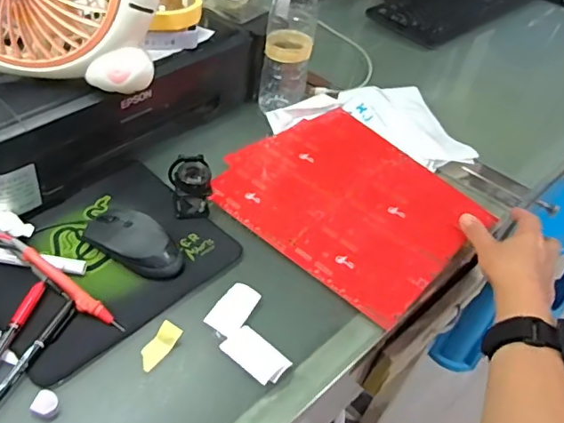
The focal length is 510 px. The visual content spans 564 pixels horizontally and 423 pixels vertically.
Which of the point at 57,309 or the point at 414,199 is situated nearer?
the point at 57,309

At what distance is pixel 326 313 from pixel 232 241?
125mm

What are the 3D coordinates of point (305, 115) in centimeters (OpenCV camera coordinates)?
(2.8, -13.5, 72.7)

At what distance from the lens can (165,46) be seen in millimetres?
590

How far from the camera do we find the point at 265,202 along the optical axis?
1.988ft

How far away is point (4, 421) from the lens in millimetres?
387

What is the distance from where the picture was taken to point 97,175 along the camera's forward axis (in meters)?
0.591

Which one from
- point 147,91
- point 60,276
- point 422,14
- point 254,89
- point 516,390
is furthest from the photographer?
point 422,14

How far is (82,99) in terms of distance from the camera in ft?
1.675

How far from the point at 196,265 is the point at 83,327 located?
0.433ft

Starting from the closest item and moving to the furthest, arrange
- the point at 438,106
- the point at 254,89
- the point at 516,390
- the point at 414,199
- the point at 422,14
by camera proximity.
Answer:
the point at 516,390 → the point at 414,199 → the point at 254,89 → the point at 422,14 → the point at 438,106

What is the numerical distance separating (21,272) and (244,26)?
1.413 feet

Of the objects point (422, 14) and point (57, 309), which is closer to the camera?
point (57, 309)

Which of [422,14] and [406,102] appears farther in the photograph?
[422,14]

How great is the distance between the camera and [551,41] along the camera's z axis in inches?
69.17

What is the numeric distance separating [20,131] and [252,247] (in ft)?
0.884

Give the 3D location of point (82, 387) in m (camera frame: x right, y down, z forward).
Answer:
(-0.172, 0.151, 0.419)

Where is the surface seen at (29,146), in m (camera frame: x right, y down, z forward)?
(-0.256, -0.066, 0.479)

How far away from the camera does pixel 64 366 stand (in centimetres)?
42.6

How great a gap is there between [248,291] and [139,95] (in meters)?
0.253

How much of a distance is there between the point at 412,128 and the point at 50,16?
1.608 feet

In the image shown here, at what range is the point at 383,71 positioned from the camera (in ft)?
4.513

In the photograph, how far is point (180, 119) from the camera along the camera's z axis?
0.655m
